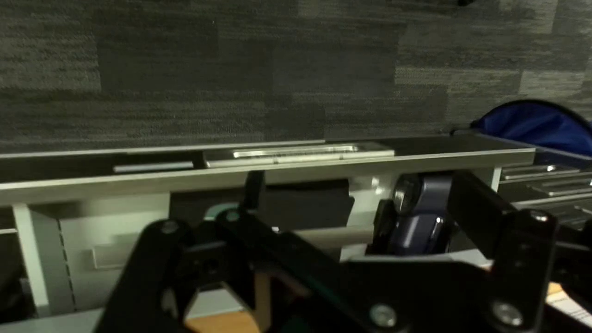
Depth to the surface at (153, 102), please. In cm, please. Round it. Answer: The depth is 117 cm.
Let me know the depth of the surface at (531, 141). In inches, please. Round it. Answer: Around 47 in.
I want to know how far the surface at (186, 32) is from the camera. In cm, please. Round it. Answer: 115 cm.
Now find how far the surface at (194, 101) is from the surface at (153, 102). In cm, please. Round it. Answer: Roughly 14 cm.
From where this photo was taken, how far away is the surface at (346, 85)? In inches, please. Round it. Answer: Looks like 53 in.
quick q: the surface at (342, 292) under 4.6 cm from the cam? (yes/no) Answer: no
